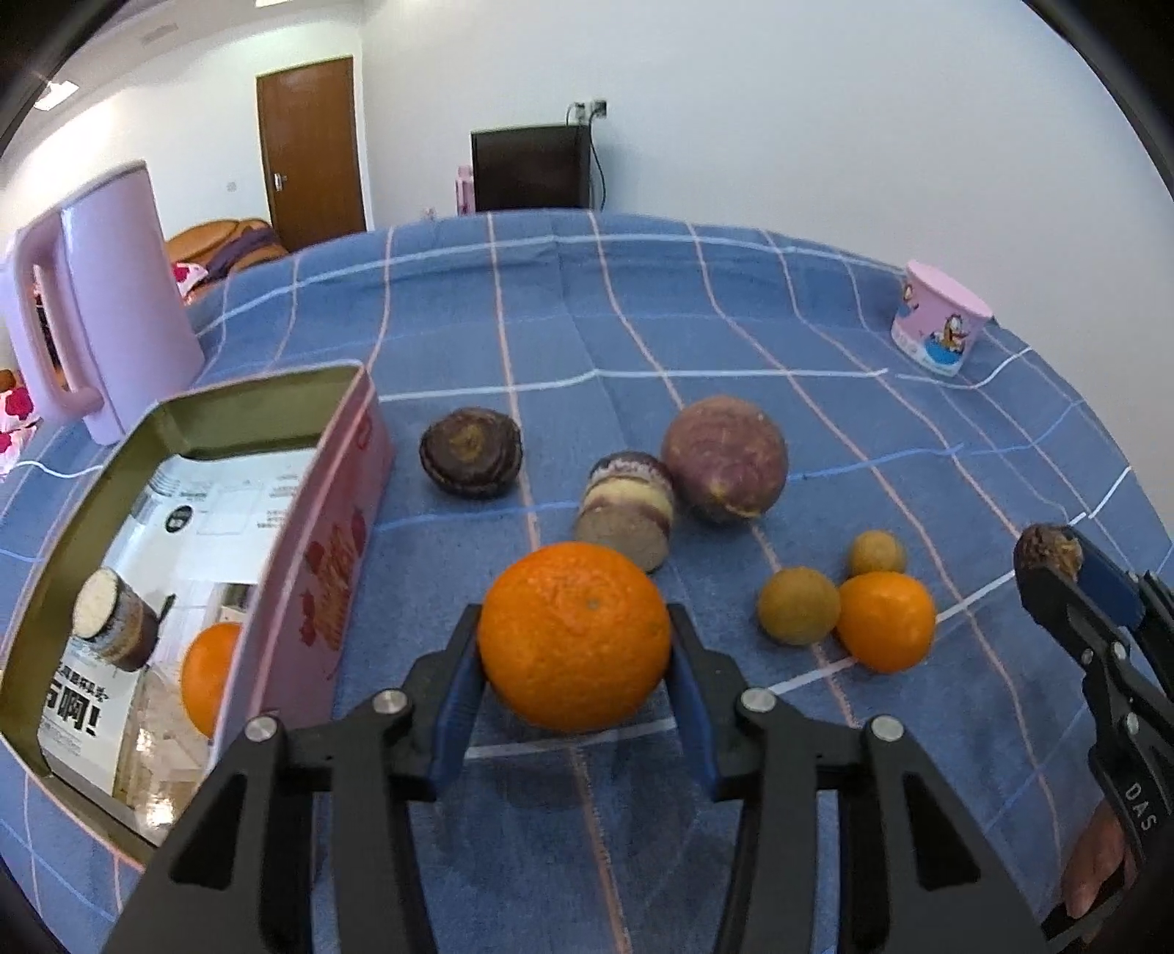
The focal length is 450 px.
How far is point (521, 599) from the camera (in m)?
0.095
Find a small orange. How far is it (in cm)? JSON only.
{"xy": [572, 630], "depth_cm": 8.8}
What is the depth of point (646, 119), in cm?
107.5
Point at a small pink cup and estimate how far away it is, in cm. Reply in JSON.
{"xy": [939, 319], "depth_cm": 28.3}
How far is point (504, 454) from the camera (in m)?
0.173
